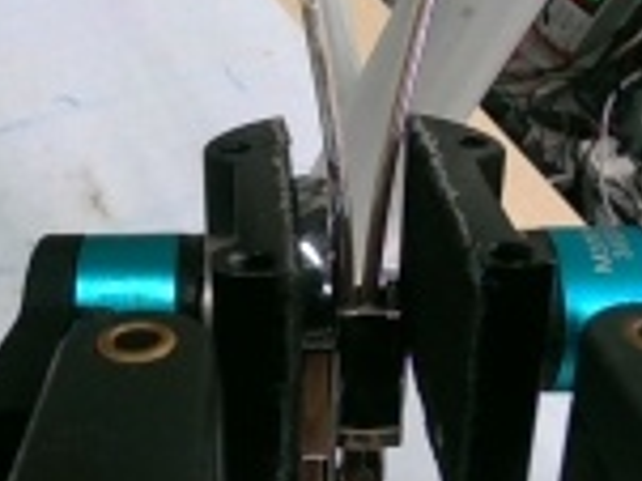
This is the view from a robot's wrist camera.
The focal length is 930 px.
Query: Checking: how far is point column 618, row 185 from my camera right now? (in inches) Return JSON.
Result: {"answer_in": 55.0}
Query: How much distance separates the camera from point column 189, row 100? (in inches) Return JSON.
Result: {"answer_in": 13.9}
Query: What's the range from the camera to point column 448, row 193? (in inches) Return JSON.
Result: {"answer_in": 3.8}
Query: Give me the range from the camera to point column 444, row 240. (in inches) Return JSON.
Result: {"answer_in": 3.8}
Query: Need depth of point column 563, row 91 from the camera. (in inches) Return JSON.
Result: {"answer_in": 55.9}
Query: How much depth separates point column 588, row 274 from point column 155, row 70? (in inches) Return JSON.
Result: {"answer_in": 10.5}
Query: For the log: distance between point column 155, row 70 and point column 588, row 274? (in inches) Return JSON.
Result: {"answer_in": 11.4}
